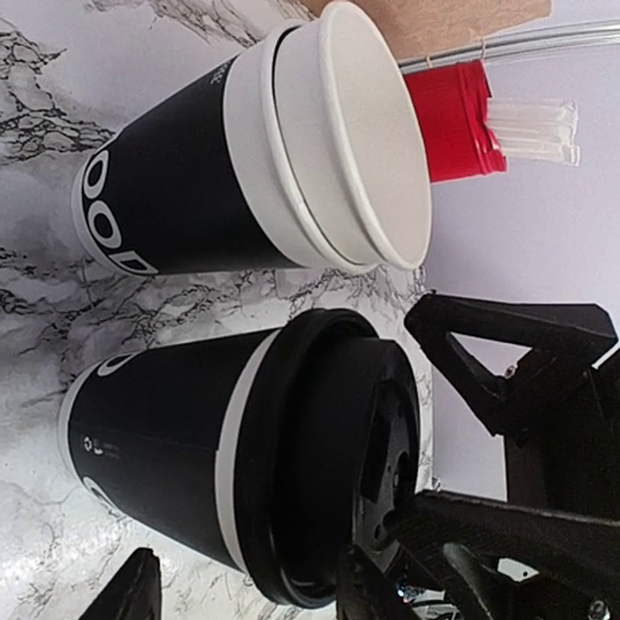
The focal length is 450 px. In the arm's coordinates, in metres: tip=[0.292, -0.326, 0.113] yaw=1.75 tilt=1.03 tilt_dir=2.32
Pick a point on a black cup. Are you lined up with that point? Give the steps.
Black cup: at (260, 447)
Where the gripper would land if lowered straight down: (248, 567)
Offset right in the picture ≈ 0.002 m
Offset up in the picture ≈ 0.029 m
Picture right, in the arm's axes = (cos(yaw), sin(yaw)) = (cos(1.75), sin(1.75)) = (-0.178, 0.984)
Picture up, in the arm's axes = (-sin(yaw), cos(yaw)) = (-0.984, -0.178)
Move = offset right · picture right + offset up · picture up = 0.002 · (-0.178, 0.984) + 0.029 · (-0.984, -0.178) = (-0.029, -0.003) m
Target = tip + move = (0.292, -0.326) + (-0.029, -0.003) = (0.263, -0.329) m
Distance to move = √((-0.029)² + (-0.003)²) = 0.029 m
Lined up (within 0.02 m)? 0.029 ≥ 0.02, so no
